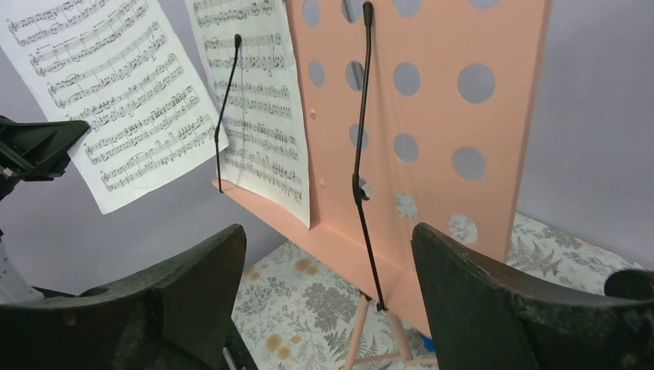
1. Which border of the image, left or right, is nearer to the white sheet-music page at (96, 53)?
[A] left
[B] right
A
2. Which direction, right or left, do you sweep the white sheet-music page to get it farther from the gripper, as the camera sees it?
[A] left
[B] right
A
